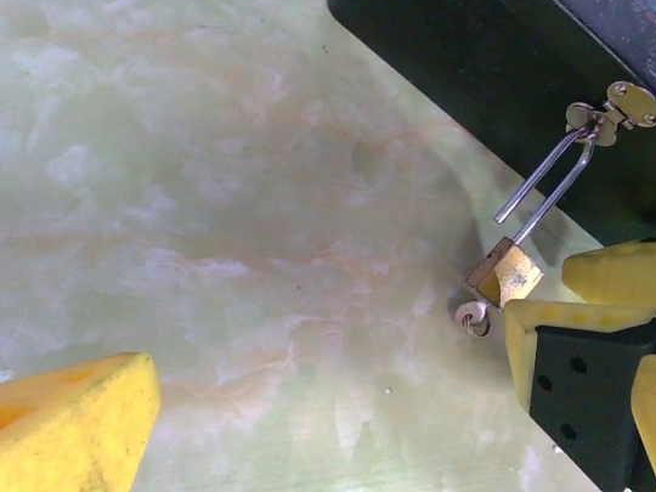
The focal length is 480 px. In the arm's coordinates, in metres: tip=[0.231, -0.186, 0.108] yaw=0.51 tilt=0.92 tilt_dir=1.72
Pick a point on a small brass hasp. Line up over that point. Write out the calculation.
Small brass hasp: pixel (626, 108)
Going straight down, the gripper lands at: (286, 353)
Gap right in the image ≈ 0.100 m
Gap up in the image ≈ 0.088 m
Image right, in the arm's axes = (cos(yaw), sin(yaw)) = (cos(0.51), sin(0.51)) = (0.873, 0.488)
Image up, in the arm's axes = (-sin(yaw), cos(yaw)) = (-0.488, 0.873)
Move = gap right · image right + gap up · image up = 0.100 · (0.873, 0.488) + 0.088 · (-0.488, 0.873) = (0.044, 0.126) m
Target = tip + move = (0.231, -0.186) + (0.044, 0.126) = (0.275, -0.060) m
Distance to move = √(0.044² + 0.126²) = 0.133 m
Lined up already (within 0.02 m)? 0.133 ≥ 0.02, so no
